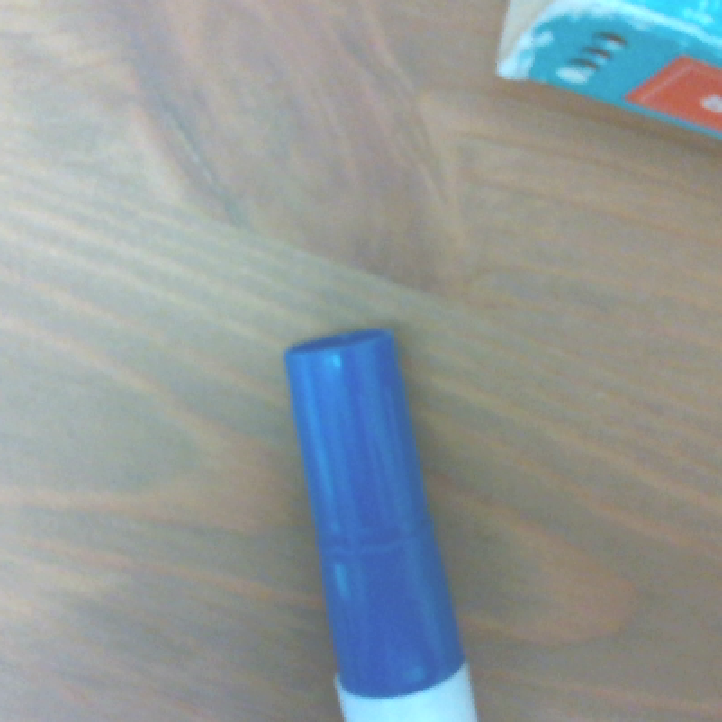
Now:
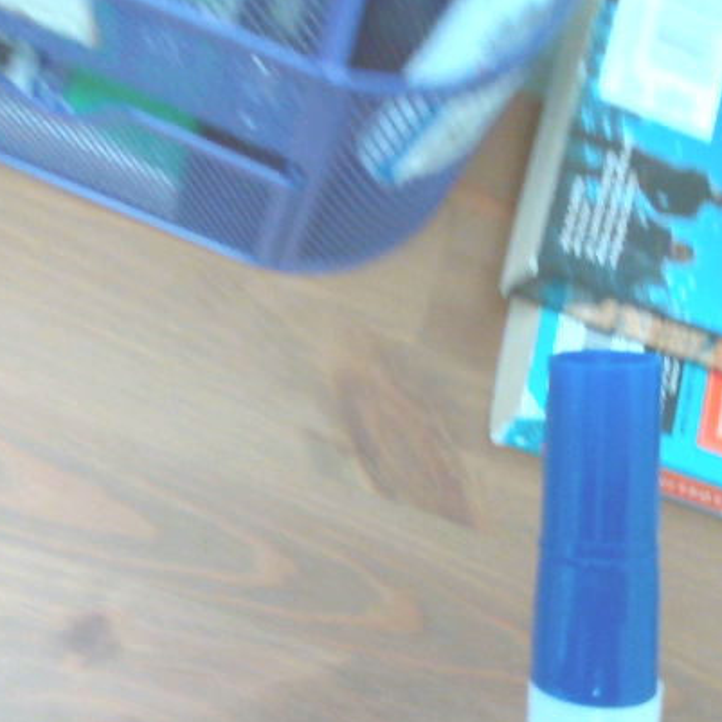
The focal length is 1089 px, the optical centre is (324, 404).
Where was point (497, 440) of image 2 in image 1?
[516, 74]
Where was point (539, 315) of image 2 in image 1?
out of view
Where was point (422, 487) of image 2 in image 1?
[317, 193]
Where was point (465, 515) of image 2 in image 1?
[424, 263]
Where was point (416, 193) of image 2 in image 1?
out of view
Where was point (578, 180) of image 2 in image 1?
out of view
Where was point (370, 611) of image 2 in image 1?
[191, 479]
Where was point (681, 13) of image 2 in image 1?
out of view
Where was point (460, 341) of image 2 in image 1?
out of view
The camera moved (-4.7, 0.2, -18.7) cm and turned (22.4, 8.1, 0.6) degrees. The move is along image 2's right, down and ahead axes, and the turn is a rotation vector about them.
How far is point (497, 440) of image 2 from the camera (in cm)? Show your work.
Same point in image 1: (516, 74)
Lens distortion: small
With the camera's turn undone = (516, 74) rotated by (-22.4, -8.1, -0.6) degrees = (353, 511)
Shift in x = 353 - 497 = -144 px
Pixels from centre = 353 - 324 = 29 px
Depth = (focal length * move right - pixels from centre * move ahead) / shift = (1089 * (-4.7) - 29 * (-18.7)) / (-144) = (-5118.3 - (-542.3)) / (-144) = -4576 / (-144) = 31.8 cm
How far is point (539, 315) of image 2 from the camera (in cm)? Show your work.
Same point in image 1: out of view, so can't triangulate
Depth ~ 29.8 cm
